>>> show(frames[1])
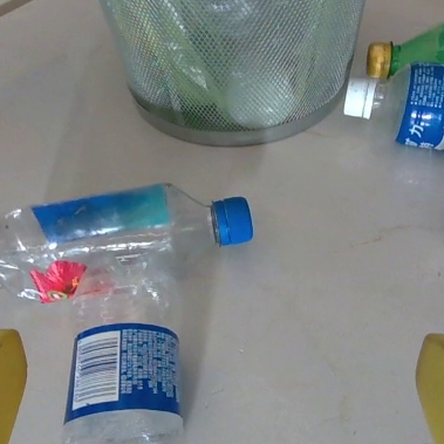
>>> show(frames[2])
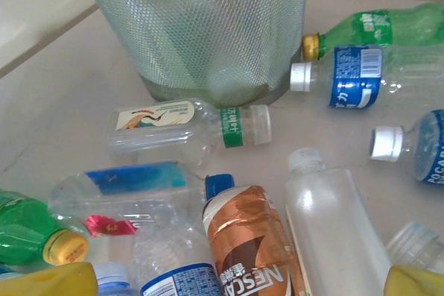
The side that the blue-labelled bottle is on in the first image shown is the left.
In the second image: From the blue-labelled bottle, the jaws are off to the left as seen in the photo.
